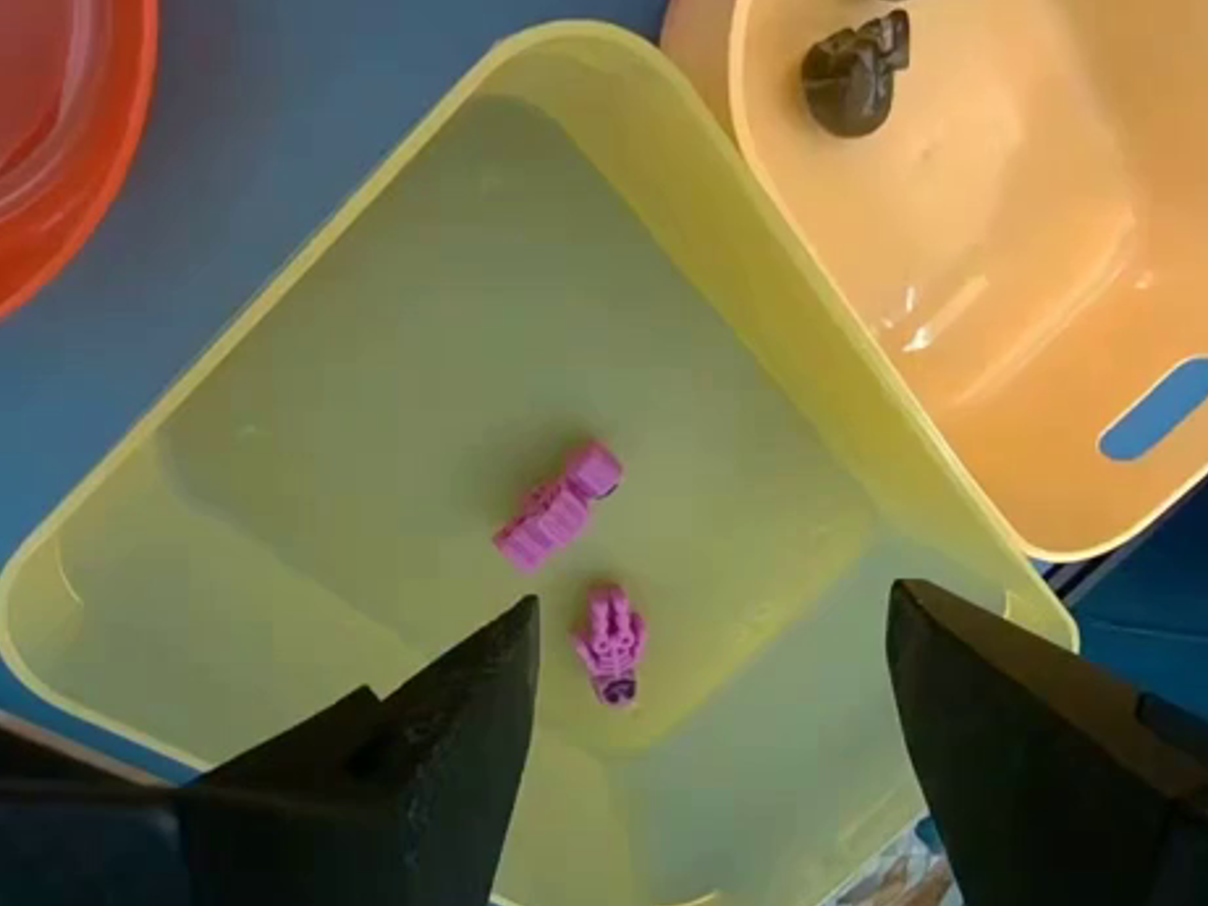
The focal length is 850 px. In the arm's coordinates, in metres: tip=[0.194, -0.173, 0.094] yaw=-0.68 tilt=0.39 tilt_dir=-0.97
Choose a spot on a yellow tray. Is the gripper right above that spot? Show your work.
Yellow tray: pixel (559, 291)
Spot straight below the gripper: (502, 376)
Error right in the picture ≈ 0.013 m
Error up in the picture ≈ 0.018 m
Picture right, in the arm's axes = (cos(yaw), sin(yaw)) = (cos(-0.68), sin(-0.68)) = (0.778, -0.629)
Picture up, in the arm's axes = (-sin(yaw), cos(yaw)) = (0.629, 0.778)
Move = error right × picture right + error up × picture up = 0.013 × (0.778, -0.629) + 0.018 × (0.629, 0.778) = (0.021, 0.006) m
Target = tip + move = (0.194, -0.173) + (0.021, 0.006) = (0.215, -0.167) m
Distance to move = √(0.021² + 0.006²) = 0.022 m
Lined up (within 0.02 m)? 0.022 ≥ 0.02, so no
